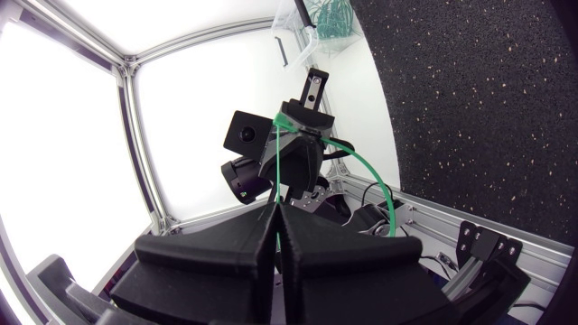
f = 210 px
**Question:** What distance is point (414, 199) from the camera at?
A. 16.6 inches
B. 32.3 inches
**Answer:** A.

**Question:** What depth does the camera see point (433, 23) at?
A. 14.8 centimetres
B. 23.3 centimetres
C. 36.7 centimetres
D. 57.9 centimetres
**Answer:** B.

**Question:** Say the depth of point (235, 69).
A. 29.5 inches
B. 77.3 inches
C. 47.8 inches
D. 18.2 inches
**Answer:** A.

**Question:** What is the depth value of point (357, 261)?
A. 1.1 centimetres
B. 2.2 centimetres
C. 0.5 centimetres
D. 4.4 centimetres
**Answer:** D.

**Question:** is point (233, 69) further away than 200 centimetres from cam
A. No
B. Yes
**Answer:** A.

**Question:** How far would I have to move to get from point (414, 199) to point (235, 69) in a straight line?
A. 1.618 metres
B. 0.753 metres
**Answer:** B.

